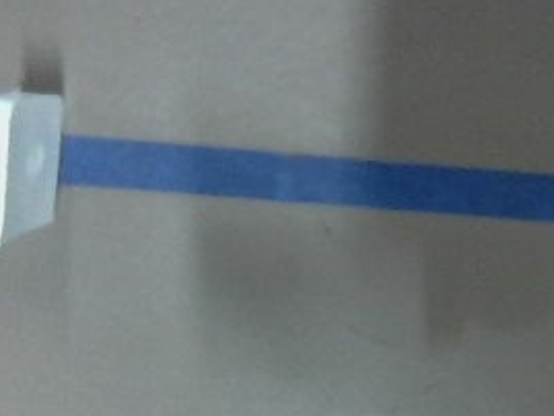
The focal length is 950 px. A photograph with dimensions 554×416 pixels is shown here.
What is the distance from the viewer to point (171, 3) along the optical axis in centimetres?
18.8

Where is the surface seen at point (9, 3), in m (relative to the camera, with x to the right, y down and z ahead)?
(-0.049, -0.038, 0.192)

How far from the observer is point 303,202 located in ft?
0.64

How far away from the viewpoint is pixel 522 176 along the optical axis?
0.19 m

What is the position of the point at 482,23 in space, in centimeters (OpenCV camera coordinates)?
(3.9, -3.5, 18.3)

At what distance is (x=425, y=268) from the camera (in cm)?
19.5

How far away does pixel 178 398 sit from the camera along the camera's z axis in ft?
0.68

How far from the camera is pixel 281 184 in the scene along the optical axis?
19.4 centimetres

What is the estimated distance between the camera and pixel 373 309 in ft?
0.65

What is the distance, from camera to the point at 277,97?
0.19m

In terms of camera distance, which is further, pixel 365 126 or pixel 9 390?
pixel 9 390

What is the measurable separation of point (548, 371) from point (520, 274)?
0.91 inches

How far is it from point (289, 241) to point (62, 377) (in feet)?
0.19

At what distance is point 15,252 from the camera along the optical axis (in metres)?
0.20

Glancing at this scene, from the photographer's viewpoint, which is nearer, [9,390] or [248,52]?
[248,52]

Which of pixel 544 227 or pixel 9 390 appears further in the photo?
pixel 9 390

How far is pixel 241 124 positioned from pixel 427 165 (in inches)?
1.46

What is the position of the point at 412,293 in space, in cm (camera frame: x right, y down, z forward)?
(2.8, 1.8, 19.6)

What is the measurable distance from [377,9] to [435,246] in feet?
0.16

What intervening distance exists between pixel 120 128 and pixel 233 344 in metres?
0.05

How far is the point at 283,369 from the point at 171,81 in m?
0.06
